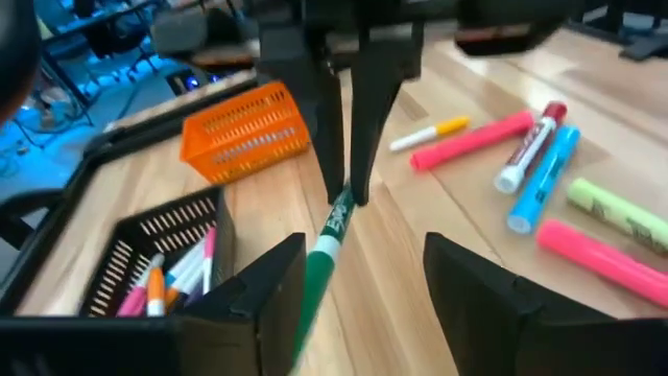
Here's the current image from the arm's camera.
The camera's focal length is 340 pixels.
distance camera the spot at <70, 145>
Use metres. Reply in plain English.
The camera sees the spot at <70, 145> at a depth of 3.161 m.

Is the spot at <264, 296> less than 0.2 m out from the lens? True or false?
true

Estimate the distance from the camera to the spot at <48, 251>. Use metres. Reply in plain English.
The camera is separated from the spot at <48, 251> by 0.410 m.

